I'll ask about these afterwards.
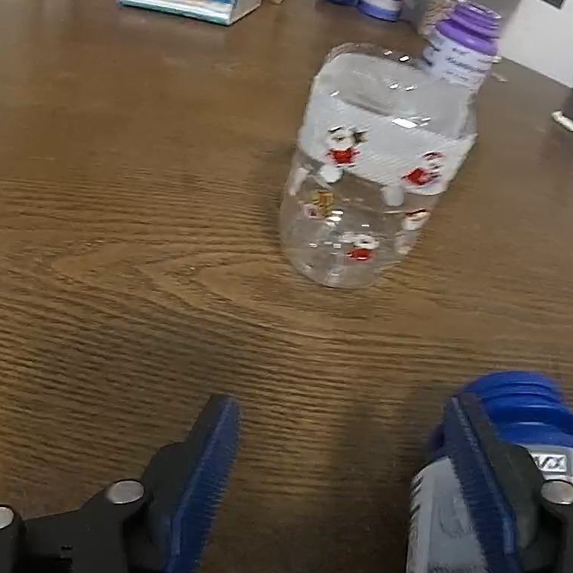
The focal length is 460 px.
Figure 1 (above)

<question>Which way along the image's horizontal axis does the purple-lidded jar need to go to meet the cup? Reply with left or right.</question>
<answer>Left</answer>
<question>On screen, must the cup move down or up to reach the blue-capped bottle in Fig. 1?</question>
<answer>Down</answer>
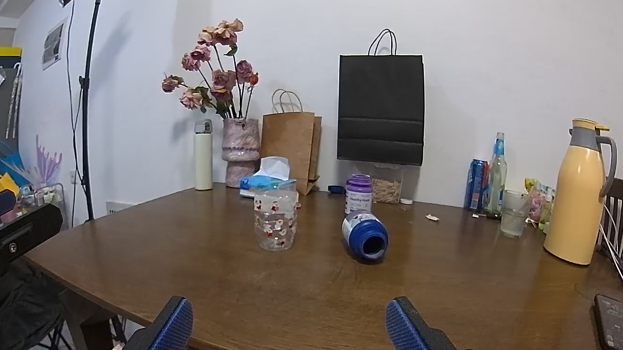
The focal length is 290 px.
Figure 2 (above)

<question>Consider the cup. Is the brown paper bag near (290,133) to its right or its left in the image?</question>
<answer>Left</answer>
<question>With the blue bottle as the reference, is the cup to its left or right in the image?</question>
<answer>Right</answer>
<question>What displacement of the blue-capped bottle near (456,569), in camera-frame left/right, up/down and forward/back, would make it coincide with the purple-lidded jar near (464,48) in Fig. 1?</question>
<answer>Right by 0.080 m, up by 0.277 m and forward by 0.259 m</answer>
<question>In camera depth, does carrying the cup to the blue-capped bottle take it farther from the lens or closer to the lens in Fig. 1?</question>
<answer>Closer</answer>
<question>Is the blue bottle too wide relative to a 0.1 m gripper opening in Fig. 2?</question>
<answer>No</answer>
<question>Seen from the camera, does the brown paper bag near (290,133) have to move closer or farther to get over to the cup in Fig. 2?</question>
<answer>Closer</answer>
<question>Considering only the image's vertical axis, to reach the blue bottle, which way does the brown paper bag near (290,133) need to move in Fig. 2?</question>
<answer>Down</answer>
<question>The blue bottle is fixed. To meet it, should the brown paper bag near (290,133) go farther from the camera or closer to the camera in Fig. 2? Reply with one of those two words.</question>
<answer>Closer</answer>
